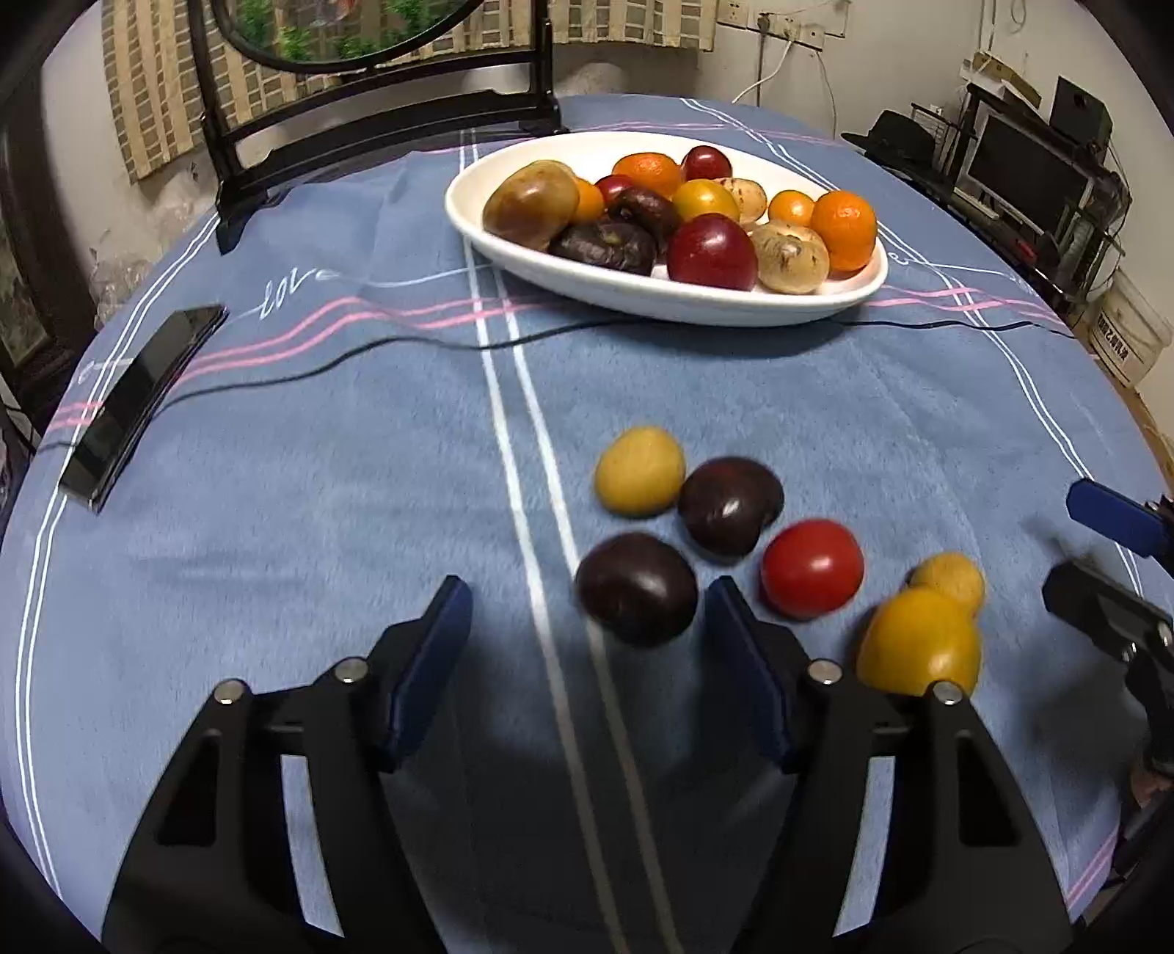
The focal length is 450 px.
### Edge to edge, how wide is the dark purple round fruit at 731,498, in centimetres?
2.6

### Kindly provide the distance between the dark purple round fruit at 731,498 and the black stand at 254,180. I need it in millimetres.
517

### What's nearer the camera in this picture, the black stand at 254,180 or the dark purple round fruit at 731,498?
dark purple round fruit

